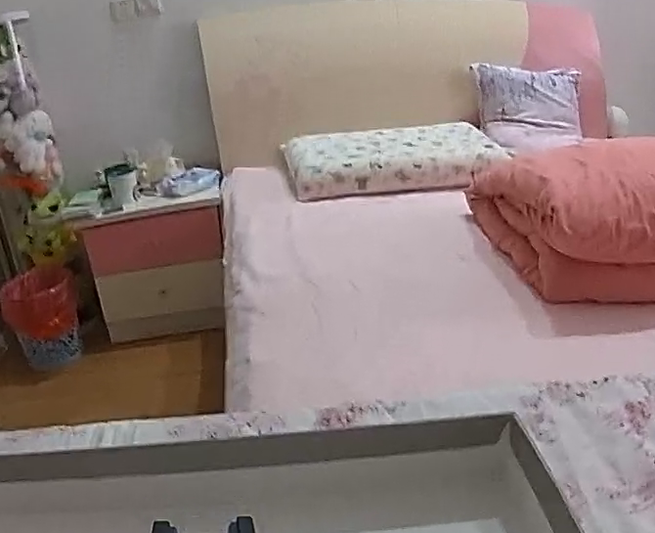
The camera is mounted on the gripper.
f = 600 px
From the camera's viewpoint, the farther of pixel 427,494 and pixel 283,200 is pixel 283,200.
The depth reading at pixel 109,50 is 193 centimetres.
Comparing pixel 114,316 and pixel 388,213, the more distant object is pixel 114,316.
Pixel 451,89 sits 207 centimetres from the camera.
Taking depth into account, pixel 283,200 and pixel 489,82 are 89 centimetres apart.
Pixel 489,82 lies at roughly 201 centimetres from the camera.
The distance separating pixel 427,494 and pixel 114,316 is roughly 182 centimetres.
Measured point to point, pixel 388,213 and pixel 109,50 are 115 centimetres apart.
